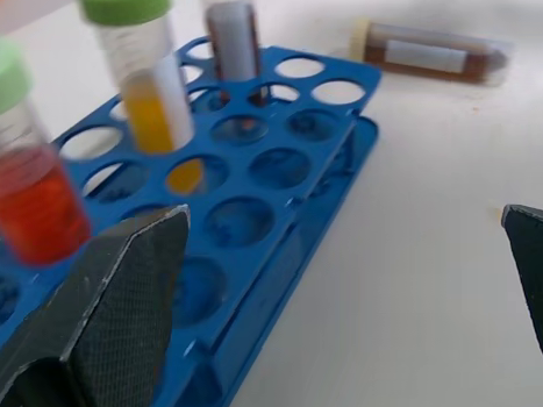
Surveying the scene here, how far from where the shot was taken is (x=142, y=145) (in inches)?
8.53

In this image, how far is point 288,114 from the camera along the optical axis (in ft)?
0.758

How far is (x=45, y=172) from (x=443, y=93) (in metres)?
0.255

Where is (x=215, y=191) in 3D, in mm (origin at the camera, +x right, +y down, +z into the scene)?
(-23, -5, 194)

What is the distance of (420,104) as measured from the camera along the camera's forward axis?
0.302 meters

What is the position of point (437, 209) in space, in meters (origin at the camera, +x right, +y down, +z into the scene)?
(0.086, 0.003, 0.233)

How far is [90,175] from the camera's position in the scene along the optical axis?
214 mm

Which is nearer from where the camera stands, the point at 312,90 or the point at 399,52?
the point at 312,90

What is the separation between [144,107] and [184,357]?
0.108 metres

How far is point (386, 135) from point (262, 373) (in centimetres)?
16.6

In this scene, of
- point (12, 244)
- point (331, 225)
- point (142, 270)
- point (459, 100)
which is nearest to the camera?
point (142, 270)

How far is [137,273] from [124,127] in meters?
0.174

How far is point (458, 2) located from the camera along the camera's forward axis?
40.9 cm

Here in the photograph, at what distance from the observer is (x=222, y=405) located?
0.169 meters

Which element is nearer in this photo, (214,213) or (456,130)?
(214,213)

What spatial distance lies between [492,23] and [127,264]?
15.90 inches

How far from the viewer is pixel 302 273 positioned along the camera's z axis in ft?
0.696

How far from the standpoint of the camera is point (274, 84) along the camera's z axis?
0.254 m

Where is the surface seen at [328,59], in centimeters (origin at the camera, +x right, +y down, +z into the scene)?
(3.3, -8.4, 26.2)

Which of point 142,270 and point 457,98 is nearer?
point 142,270

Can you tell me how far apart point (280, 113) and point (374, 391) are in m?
0.136

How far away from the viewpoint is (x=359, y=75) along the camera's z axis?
0.249 meters

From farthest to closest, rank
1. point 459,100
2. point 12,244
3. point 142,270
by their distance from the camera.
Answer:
point 459,100 > point 12,244 > point 142,270
